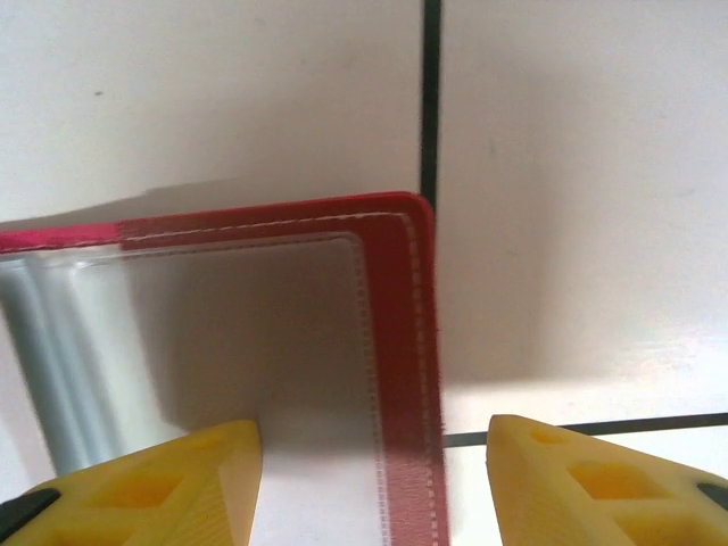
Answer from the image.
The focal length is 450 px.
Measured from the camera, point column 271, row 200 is 91 millimeters away.
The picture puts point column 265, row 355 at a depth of 94 millimeters.
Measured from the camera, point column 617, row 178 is 96 millimeters away.
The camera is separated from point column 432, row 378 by 95 millimeters.
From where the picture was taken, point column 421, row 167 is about 92 millimeters away.
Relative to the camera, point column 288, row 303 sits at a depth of 90 millimeters.
